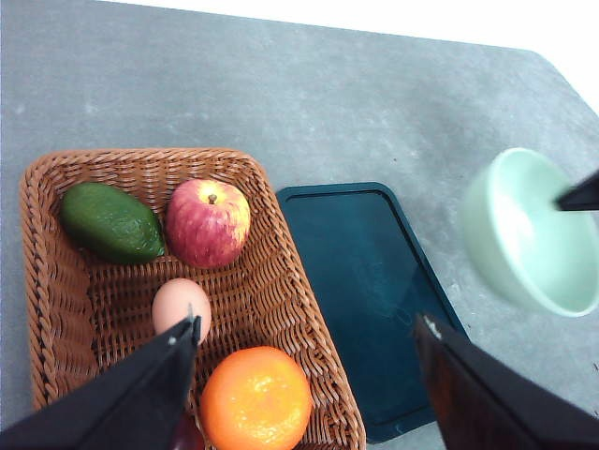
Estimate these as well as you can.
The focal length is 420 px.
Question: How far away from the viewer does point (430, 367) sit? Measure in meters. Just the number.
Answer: 0.112

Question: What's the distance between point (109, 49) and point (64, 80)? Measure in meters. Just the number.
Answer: 0.080

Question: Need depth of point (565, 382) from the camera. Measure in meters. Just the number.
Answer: 0.477

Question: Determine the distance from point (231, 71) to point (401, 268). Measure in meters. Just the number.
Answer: 0.346

